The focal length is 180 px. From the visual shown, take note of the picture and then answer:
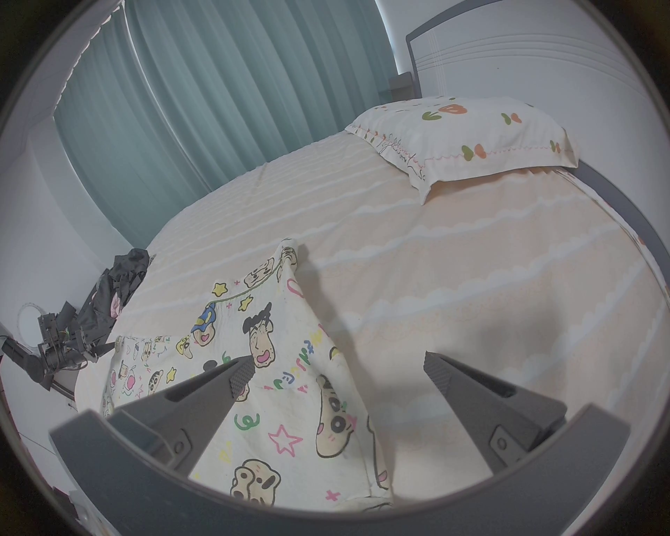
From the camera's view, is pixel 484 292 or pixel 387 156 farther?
pixel 387 156

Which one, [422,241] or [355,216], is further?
[355,216]

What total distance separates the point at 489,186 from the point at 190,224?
980 millimetres

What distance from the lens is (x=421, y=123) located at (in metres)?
0.223

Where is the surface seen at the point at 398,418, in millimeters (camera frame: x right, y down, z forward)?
(41, 95, 91)

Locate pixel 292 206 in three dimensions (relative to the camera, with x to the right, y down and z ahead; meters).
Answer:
(-0.085, -0.124, 0.344)

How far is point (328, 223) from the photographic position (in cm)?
25.6

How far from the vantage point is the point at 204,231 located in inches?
18.95

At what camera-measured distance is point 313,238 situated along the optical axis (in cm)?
24.3

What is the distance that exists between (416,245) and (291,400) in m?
0.180

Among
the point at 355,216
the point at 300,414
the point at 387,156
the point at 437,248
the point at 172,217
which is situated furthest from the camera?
the point at 172,217

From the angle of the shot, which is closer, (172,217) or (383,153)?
(383,153)

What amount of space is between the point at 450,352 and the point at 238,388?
13.2 centimetres

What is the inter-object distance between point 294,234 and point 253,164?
4.319 feet

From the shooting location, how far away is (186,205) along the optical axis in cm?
134.0

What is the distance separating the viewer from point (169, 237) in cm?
69.3

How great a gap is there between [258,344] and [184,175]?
5.884 ft

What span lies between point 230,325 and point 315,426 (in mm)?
135

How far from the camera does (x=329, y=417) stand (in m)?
0.091

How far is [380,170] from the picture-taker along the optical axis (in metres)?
0.321

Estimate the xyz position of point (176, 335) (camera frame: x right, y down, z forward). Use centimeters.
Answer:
(-23.7, 9.9, 20.7)

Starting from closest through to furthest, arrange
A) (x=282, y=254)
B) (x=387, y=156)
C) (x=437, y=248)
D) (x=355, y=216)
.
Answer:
(x=437, y=248)
(x=282, y=254)
(x=355, y=216)
(x=387, y=156)

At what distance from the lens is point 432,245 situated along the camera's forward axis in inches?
6.70
